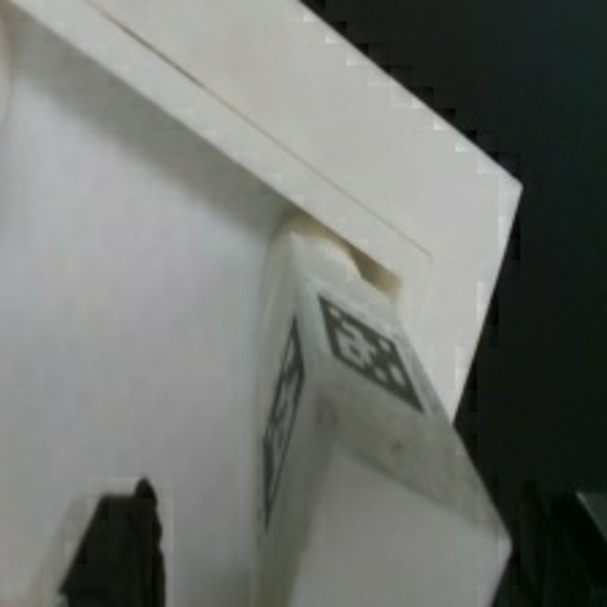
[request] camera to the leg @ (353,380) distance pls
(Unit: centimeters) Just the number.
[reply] 8.0
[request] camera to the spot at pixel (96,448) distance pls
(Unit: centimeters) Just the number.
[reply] 15.4
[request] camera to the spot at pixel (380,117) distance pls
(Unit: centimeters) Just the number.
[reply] 12.0
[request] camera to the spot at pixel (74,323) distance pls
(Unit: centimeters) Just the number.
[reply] 14.6
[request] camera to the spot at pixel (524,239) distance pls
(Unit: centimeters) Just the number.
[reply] 15.7
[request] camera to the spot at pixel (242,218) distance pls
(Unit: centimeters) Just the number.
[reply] 14.6
